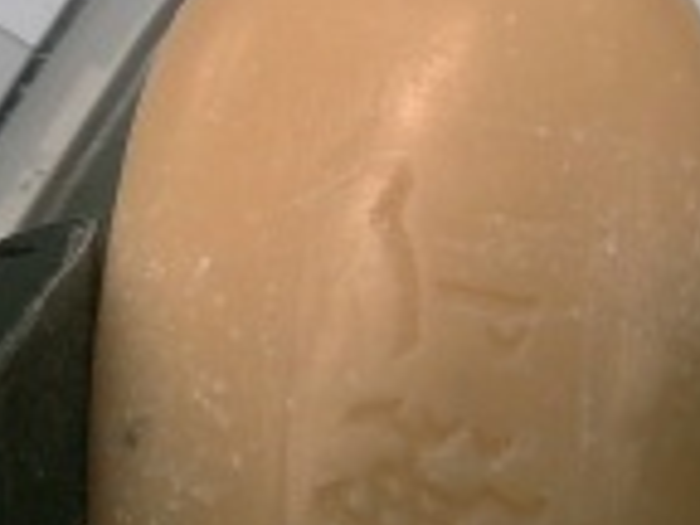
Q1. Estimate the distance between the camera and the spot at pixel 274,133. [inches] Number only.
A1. 3.5

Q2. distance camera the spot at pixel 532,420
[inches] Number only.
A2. 3.3

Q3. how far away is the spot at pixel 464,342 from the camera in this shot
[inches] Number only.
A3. 3.3

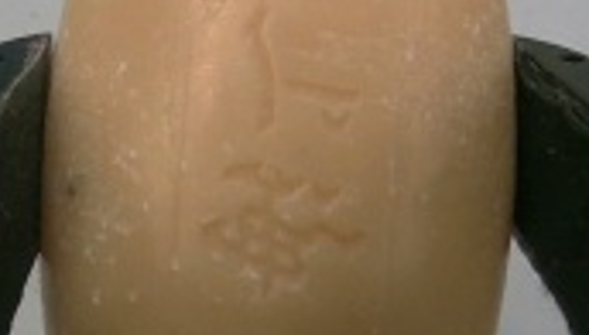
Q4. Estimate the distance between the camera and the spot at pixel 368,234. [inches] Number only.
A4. 3.3

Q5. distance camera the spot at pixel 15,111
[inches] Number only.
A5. 3.3

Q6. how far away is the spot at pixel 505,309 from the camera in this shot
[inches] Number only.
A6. 7.3

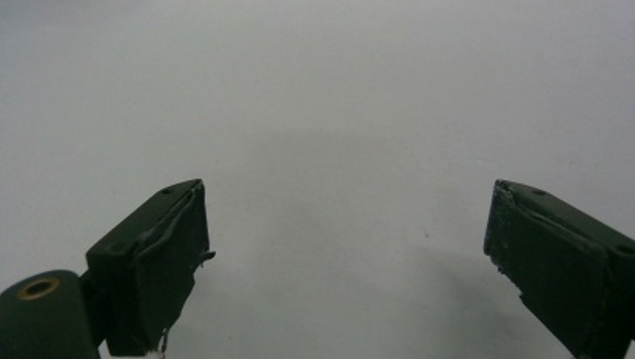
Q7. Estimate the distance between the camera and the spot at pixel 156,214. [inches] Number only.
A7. 3.0

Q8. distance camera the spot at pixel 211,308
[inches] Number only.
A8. 4.7

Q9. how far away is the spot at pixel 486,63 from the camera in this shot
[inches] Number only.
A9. 7.6

